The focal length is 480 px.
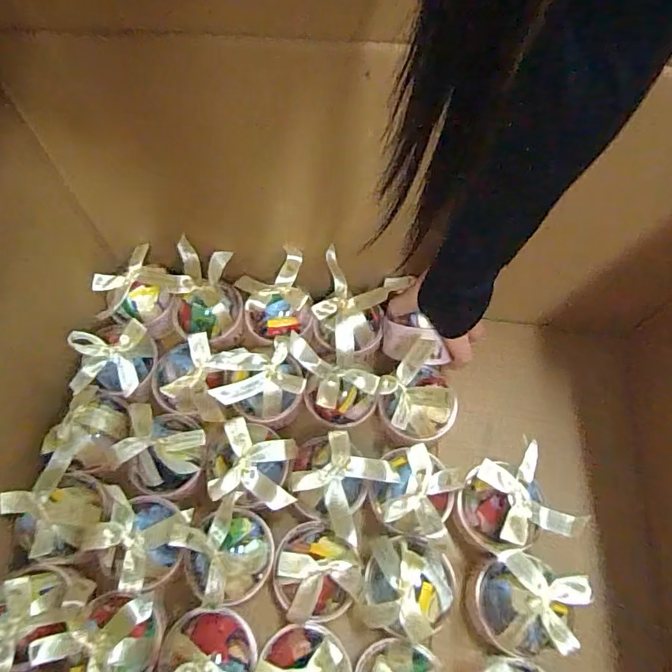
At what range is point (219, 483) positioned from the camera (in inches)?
17.77

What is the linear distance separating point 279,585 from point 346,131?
0.411 metres

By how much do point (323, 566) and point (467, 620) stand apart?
162mm

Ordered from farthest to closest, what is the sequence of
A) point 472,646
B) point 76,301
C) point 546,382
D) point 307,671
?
point 546,382 → point 76,301 → point 472,646 → point 307,671

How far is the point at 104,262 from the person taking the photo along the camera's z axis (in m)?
0.555

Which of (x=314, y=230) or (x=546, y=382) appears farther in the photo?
(x=546, y=382)

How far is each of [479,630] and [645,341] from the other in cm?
32.7

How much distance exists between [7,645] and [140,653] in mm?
107

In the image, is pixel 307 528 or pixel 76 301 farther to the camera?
pixel 76 301

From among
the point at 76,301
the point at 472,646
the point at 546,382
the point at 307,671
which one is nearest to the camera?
the point at 307,671

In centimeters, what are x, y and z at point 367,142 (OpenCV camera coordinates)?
(2.6, -16.1, 40.1)

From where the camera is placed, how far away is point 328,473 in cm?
46.5

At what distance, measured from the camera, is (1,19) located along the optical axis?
0.290 meters

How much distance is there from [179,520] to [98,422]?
0.140 metres

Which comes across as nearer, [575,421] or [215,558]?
[215,558]

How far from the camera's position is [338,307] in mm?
538

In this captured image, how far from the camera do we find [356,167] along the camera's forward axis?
424mm

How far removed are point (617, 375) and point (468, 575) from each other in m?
0.262

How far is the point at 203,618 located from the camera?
1.367 ft

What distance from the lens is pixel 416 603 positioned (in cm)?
41.9

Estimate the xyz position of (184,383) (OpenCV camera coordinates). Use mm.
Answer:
(-159, 49, 501)

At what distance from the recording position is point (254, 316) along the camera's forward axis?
0.575 metres

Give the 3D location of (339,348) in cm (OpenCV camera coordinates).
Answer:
(0.4, 1.2, 51.2)
